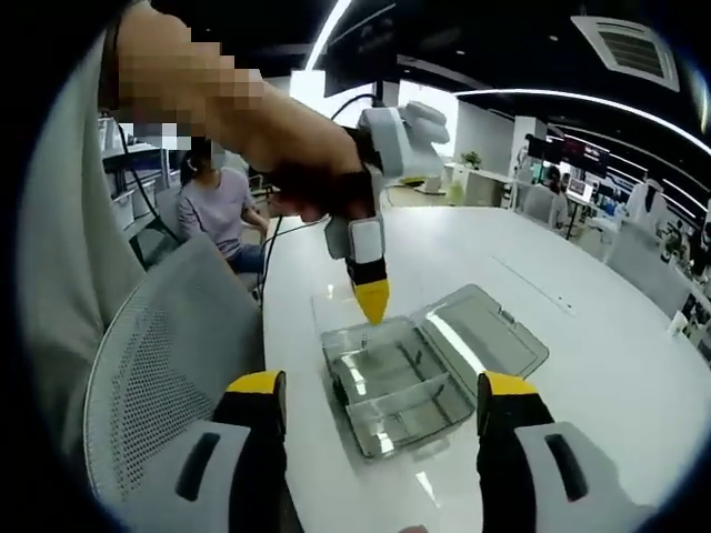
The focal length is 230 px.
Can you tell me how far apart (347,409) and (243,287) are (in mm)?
275

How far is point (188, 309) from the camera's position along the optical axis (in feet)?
0.68

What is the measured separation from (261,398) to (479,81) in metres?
4.92

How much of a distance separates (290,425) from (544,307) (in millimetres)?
513

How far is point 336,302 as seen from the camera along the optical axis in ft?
1.31

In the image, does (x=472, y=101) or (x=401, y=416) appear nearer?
(x=401, y=416)

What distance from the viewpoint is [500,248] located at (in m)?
0.66

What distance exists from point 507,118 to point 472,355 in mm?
6235

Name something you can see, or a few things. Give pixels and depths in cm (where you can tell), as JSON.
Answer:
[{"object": "fixture", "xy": [429, 372], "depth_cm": 25.9}, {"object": "seated person", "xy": [217, 217]}]

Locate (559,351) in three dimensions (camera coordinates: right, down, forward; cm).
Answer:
(32.3, 14.3, 29.6)

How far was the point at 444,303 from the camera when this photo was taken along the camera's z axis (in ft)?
1.06

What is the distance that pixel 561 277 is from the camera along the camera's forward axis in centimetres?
52.5

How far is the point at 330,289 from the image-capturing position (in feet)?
1.42

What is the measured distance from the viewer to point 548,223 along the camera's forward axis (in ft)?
5.25

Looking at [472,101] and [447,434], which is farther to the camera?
[472,101]

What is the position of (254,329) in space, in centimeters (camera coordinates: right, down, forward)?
(-18.8, 9.4, 32.8)

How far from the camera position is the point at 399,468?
170 millimetres

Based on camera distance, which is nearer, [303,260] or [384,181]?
[384,181]
